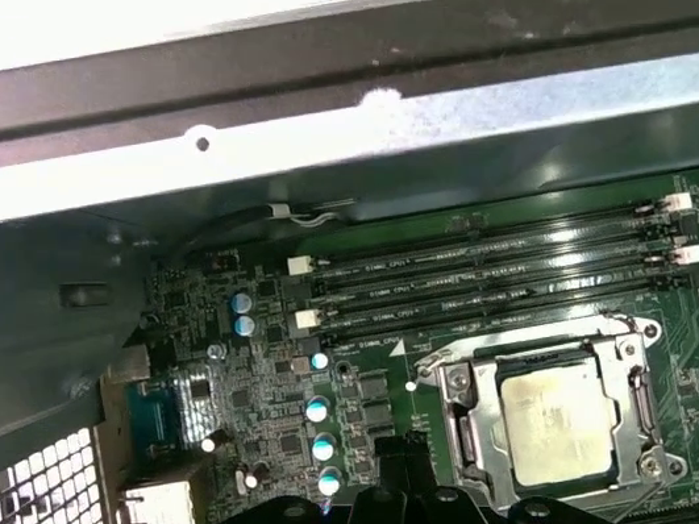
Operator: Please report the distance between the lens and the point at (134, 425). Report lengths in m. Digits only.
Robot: 0.202
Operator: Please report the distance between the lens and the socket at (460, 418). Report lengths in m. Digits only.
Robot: 0.205
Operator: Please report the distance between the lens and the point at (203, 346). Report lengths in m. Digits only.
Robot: 0.215
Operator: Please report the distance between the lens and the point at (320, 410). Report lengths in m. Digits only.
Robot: 0.204
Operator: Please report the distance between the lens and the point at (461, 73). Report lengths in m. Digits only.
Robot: 0.065
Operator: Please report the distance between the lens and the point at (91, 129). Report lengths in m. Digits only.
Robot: 0.066
